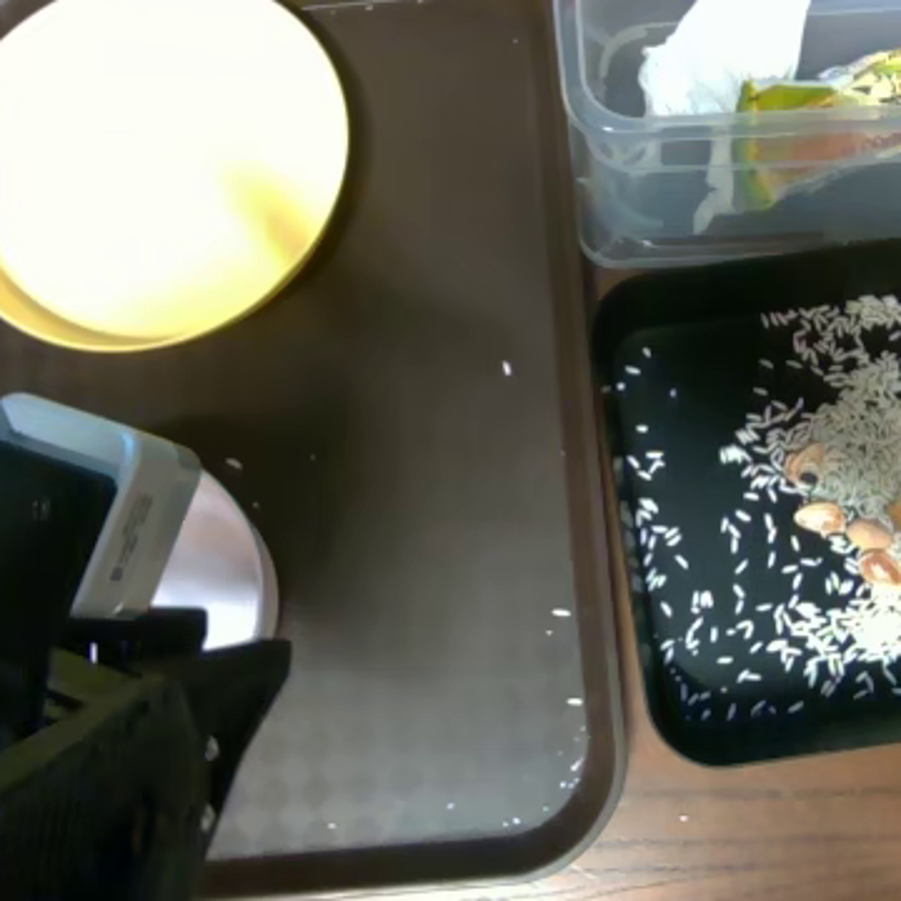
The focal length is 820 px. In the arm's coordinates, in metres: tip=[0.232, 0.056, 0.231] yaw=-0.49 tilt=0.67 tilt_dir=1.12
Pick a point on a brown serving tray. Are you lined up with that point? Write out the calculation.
Brown serving tray: at (429, 777)
Spot straight below the gripper: (597, 676)
Gap right in the image ~ -0.067 m
Gap up in the image ~ -0.039 m
Image right, in the arm's axes = (cos(yaw), sin(yaw)) = (cos(-0.49), sin(-0.49)) = (0.882, -0.471)
Image up, in the arm's axes = (-sin(yaw), cos(yaw)) = (0.471, 0.882)
Move = gap right * image right + gap up * image up = -0.067 * (0.882, -0.471) + (-0.039) * (0.471, 0.882) = (-0.077, -0.003) m
New position = tip + move = (0.232, 0.056) + (-0.077, -0.003) = (0.155, 0.053) m
Length of the move = sqrt((-0.077)**2 + (-0.003)**2) = 0.077 m
Lined up (within 0.02 m)? 0.077 >= 0.02, so no
